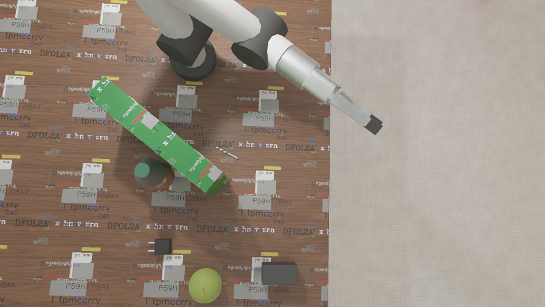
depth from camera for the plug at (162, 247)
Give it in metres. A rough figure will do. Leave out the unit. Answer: 0.81
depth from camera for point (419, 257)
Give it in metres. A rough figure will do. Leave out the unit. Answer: 1.64
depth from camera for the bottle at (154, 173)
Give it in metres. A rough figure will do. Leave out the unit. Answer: 0.72
